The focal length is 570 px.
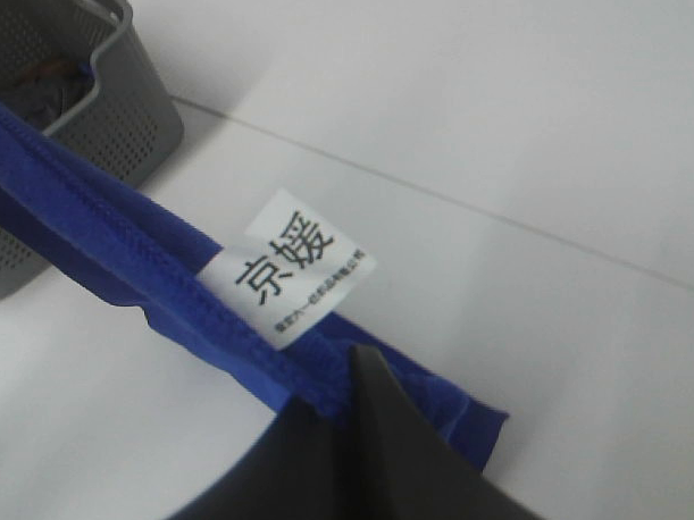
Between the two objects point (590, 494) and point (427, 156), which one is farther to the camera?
point (427, 156)

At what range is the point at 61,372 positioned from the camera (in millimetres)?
608

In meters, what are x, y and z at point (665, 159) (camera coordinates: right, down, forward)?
(0.342, -0.109, 0.618)

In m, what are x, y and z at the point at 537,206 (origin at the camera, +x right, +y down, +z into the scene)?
(0.205, -0.058, 0.615)

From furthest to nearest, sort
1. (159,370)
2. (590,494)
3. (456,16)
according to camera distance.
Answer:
(456,16), (159,370), (590,494)

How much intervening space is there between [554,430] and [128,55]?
557 mm

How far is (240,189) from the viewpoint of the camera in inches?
26.88

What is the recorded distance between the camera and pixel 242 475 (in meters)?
0.074

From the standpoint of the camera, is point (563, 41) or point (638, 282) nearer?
point (638, 282)

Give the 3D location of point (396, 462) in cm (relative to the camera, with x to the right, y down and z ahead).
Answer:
(0.7, 2.7, 7.6)

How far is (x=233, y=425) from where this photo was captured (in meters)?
0.556

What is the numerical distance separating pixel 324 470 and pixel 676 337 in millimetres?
554

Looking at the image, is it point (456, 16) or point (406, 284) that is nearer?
point (406, 284)

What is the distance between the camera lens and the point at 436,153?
0.663m

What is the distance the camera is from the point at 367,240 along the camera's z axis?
0.627 meters

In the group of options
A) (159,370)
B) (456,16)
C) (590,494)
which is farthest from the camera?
(456,16)

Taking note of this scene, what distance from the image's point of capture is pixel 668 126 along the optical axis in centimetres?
63.5

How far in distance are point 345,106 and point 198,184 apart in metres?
0.209

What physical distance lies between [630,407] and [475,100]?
38.1 centimetres

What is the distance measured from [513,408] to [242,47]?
58.7 cm

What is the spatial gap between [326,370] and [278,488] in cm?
3.6

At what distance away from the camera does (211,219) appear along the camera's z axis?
667 mm

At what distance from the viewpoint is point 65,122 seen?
1.899ft
